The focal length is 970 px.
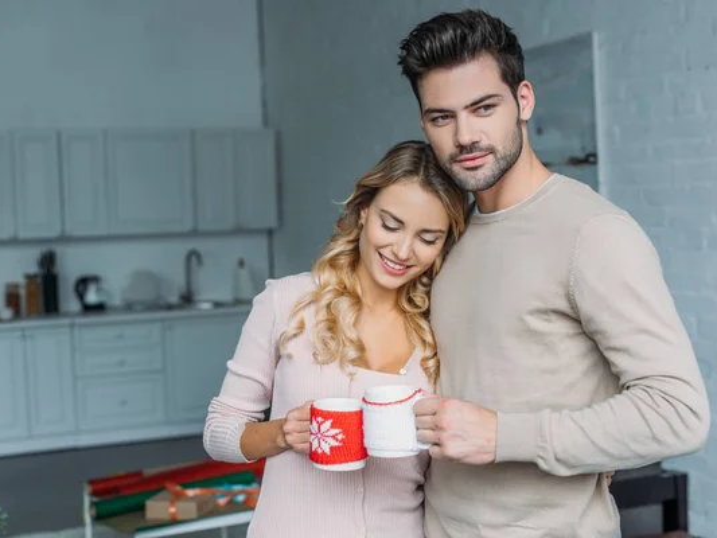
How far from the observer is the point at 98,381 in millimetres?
6478

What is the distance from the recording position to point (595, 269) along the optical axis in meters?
1.40

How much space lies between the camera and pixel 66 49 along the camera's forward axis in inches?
272

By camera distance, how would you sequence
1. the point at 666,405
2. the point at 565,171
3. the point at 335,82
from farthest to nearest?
the point at 335,82 → the point at 565,171 → the point at 666,405

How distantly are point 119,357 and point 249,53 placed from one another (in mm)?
2568

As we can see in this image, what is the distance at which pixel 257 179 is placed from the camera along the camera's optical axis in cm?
708

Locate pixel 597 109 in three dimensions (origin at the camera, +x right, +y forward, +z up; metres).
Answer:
(0.93, 3.79, 0.62)

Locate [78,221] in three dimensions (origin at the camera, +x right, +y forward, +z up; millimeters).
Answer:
(-1909, 6625, 326)

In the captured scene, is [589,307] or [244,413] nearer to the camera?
[589,307]

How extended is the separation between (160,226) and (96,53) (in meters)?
1.36

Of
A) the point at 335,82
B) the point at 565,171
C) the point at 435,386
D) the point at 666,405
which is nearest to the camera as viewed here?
the point at 666,405

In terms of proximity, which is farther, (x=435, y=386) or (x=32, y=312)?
(x=32, y=312)

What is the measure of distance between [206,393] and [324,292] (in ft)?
16.8

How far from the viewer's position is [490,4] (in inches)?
179

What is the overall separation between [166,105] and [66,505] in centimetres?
321

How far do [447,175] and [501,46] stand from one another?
255 millimetres

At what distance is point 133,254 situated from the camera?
7.10m

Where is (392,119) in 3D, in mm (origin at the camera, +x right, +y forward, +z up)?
(188, 5440, 837)

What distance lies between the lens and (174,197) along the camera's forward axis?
6.88m

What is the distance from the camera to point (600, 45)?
149 inches

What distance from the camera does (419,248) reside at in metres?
1.67

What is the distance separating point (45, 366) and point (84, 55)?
2251mm

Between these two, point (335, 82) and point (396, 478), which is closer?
point (396, 478)
